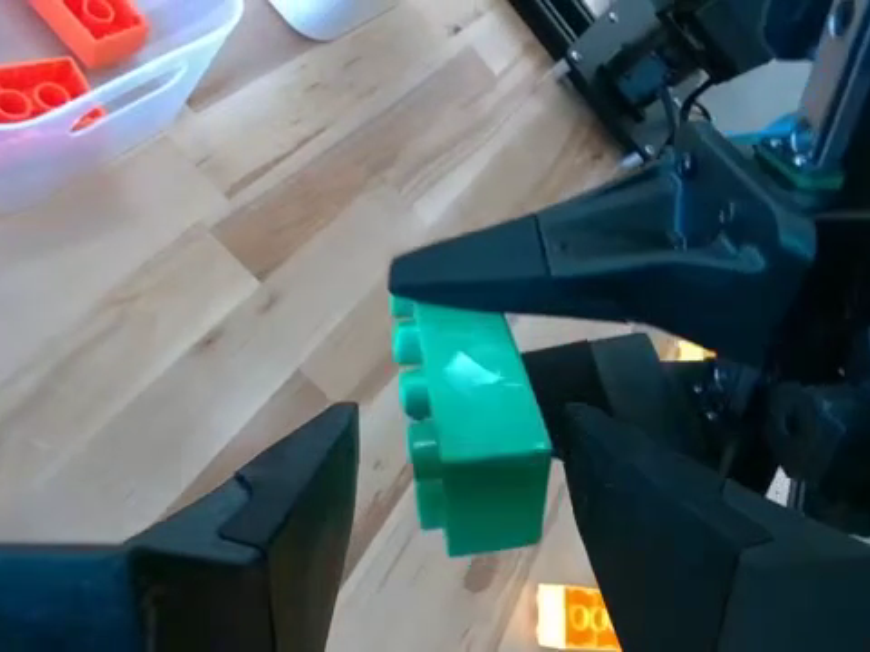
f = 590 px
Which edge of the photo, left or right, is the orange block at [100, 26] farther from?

right

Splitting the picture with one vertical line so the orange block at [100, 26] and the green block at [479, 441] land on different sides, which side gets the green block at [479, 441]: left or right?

right

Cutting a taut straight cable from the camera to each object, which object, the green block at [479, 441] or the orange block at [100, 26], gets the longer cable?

the orange block

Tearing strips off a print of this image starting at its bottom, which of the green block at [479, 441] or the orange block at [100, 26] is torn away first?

the green block

